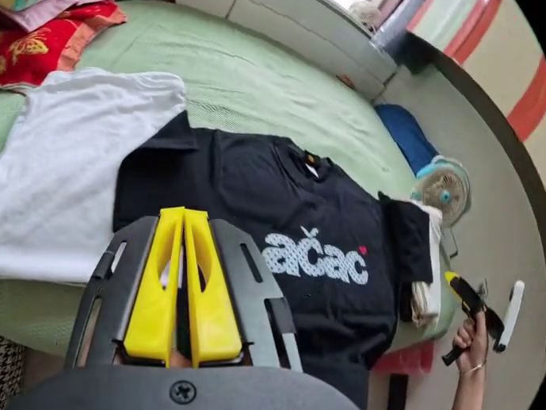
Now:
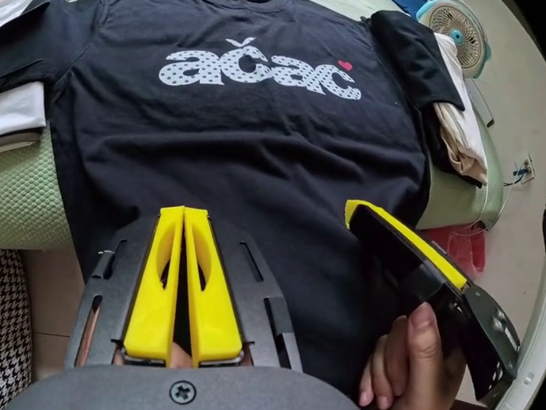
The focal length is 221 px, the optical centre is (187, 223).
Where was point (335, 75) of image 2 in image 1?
[356, 262]
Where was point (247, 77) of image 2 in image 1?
[312, 270]
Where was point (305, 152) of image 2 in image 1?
[333, 332]
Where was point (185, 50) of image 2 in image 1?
[277, 233]
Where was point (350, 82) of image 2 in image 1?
[363, 267]
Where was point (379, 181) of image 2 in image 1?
[365, 339]
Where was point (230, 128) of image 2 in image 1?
[300, 314]
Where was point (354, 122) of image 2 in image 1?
[361, 302]
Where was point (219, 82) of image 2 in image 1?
[297, 273]
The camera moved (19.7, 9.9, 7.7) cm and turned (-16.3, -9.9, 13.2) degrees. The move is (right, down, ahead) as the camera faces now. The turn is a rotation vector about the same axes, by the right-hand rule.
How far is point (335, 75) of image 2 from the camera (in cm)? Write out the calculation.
In image 1: (356, 262)
Lens distortion: too large to triangulate
Depth ≈ 22.7 cm
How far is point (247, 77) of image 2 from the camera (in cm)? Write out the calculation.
In image 1: (312, 270)
Lens distortion: too large to triangulate
Depth ≈ 21.8 cm
